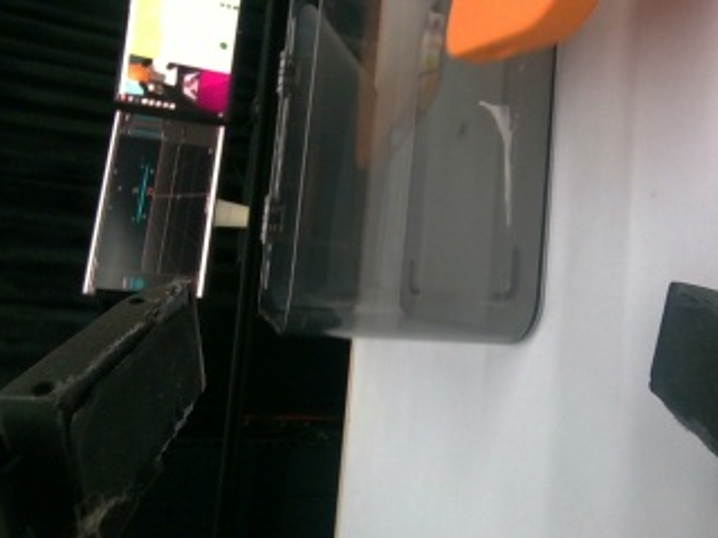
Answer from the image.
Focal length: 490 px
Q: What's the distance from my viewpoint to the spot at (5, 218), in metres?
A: About 1.73m.
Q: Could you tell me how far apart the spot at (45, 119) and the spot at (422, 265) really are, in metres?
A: About 2.02m.
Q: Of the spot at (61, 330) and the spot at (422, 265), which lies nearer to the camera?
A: The spot at (422, 265).
